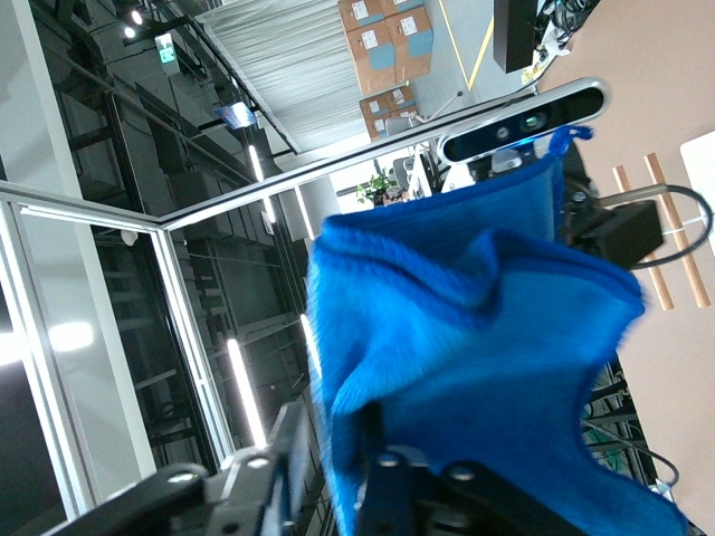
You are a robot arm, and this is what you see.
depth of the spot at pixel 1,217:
75 centimetres
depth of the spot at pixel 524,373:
14 centimetres
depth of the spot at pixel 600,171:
99 centimetres
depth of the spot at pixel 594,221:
27 centimetres
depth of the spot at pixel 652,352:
98 centimetres
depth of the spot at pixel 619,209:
28 centimetres
